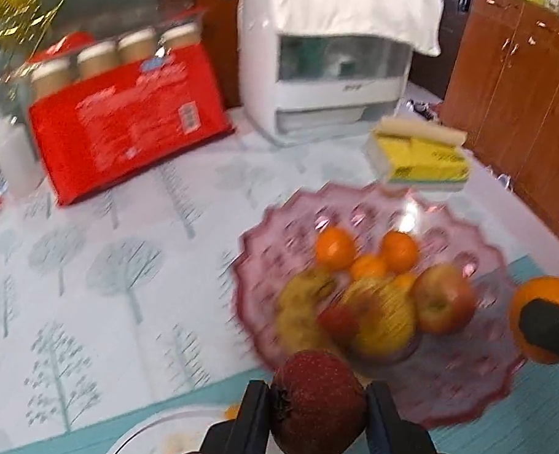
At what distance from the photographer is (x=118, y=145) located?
1.588 feet

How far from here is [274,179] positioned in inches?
20.88

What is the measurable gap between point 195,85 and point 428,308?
0.445 metres

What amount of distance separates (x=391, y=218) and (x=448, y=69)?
2717 mm

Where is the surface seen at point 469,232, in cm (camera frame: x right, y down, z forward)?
(20.7, 0.0, 37.7)

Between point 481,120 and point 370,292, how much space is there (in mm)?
2072

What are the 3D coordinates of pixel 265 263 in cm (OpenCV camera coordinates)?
(-1.3, 3.3, 34.9)

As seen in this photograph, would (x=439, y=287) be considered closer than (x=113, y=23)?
Yes

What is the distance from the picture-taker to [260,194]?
50.4cm

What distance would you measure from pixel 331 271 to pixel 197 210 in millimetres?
202

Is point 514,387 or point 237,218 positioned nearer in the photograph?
point 514,387

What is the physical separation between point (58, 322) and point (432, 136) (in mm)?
540

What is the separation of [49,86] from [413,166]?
50.6 centimetres

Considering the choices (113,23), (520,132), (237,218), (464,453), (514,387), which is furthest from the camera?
(520,132)

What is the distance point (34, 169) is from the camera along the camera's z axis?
516 mm

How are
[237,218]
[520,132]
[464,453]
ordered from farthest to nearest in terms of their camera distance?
[520,132] → [237,218] → [464,453]

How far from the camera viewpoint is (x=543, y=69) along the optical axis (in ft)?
4.704

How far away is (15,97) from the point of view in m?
0.443

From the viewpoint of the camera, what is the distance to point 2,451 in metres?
0.237

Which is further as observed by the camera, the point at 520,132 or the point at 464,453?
the point at 520,132

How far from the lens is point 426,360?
31.9cm

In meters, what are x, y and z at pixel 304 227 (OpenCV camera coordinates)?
(0.026, 0.000, 0.393)

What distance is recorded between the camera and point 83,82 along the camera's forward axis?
0.428 metres
